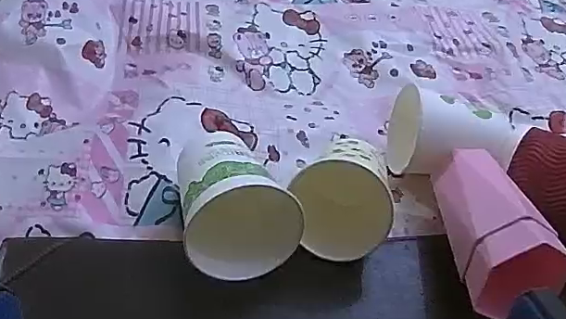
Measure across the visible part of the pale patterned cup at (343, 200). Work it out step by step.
Real span ≈ 7.5 cm
Edges: (330, 146), (359, 259)
Apparent span = √((359 − 330)² + (259 − 146)²) = 117 px
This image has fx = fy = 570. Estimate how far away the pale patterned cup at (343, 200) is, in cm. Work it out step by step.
Depth = focal length × real span / apparent span = 570 × 7.5 / 117 = 36.5 cm
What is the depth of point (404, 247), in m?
0.379
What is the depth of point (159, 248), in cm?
35.5
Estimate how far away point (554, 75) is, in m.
0.558
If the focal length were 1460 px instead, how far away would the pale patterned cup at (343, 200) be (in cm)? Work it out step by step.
Depth = focal length × real span / apparent span = 1460 × 7.5 / 117 = 93.6 cm
